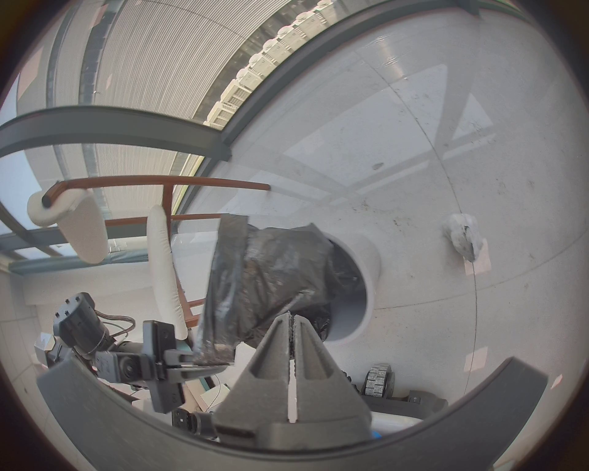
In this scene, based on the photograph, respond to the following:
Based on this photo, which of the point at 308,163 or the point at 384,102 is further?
the point at 308,163

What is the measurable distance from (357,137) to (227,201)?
75.0 centimetres

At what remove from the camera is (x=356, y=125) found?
0.392m

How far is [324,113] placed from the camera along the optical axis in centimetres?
44.6

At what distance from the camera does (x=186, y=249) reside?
1.471 m

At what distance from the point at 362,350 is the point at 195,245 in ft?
4.642

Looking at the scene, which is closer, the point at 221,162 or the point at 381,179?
the point at 381,179

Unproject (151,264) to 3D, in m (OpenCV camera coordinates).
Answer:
(-0.345, 0.069, 0.302)

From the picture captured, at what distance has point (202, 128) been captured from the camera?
2.173ft

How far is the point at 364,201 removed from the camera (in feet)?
1.364

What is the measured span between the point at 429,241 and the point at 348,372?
53.6 cm

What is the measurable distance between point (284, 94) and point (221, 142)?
1.426 feet

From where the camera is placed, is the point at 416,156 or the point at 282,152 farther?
the point at 282,152

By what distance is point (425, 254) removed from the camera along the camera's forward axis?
327 millimetres

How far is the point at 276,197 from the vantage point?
0.623m

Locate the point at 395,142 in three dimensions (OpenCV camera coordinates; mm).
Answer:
(272, -248, 337)

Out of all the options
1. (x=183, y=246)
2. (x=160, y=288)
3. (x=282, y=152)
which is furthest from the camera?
(x=183, y=246)

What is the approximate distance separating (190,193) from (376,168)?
1.354 metres

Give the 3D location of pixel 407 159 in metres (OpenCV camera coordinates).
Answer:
(0.294, -0.197, 0.325)

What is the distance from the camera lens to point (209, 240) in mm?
1072

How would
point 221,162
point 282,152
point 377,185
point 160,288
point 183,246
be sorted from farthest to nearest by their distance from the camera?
point 183,246, point 221,162, point 282,152, point 377,185, point 160,288

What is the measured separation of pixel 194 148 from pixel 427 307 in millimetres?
1079

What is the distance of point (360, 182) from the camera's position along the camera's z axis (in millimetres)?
415
